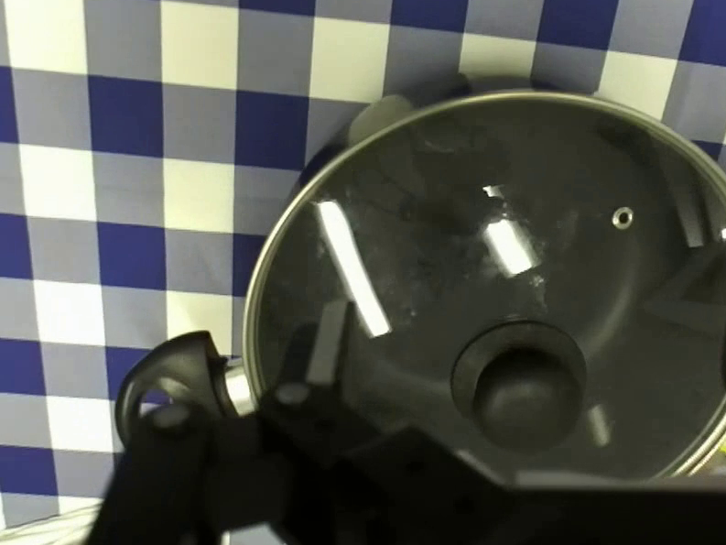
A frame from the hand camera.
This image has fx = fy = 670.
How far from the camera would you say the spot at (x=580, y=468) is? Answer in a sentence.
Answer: Measured from the camera, the spot at (x=580, y=468) is 31.3 centimeters away.
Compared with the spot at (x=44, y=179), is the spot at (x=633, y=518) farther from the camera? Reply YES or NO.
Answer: NO
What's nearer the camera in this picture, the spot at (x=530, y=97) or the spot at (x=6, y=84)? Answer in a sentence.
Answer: In the depth comparison of the spot at (x=530, y=97) and the spot at (x=6, y=84), the closer one is the spot at (x=530, y=97).
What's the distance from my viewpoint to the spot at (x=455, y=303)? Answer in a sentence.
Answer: Measured from the camera, the spot at (x=455, y=303) is 28.6 centimeters away.
